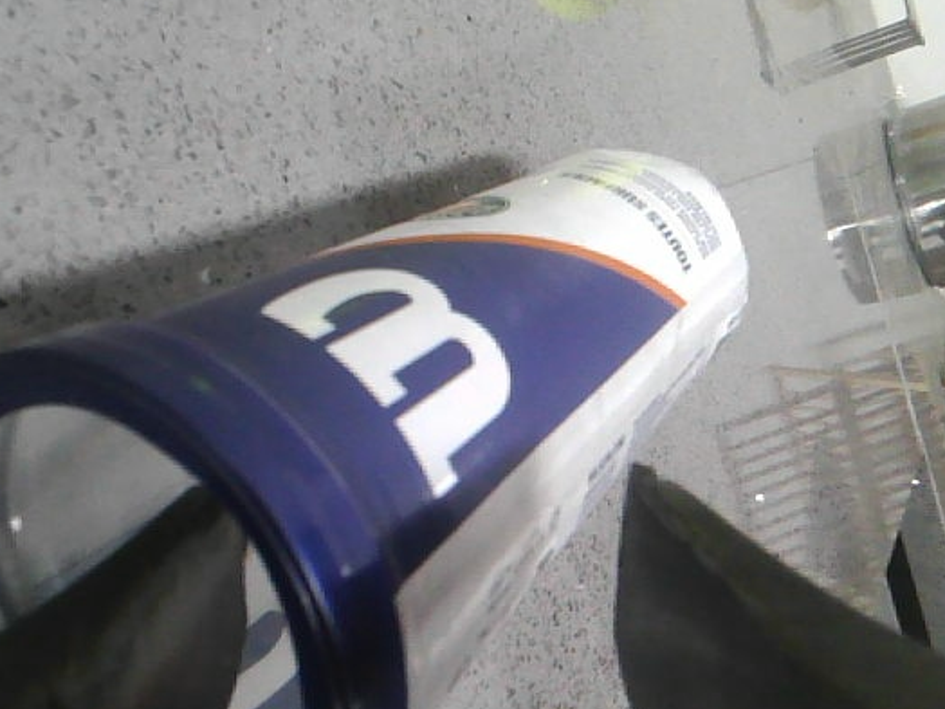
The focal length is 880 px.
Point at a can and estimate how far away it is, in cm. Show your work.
Pixel: (410, 406)
Edges: (291, 269), (438, 697)
Apparent size = √((438 - 291)² + (697 - 269)²) = 453 px
True size ≈ 5.9 cm
Depth = focal length · true size / apparent size = 880 · 5.9 / 453 = 11.5 cm
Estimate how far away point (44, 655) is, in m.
0.07
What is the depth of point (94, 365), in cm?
9.5
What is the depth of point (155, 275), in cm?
17.7
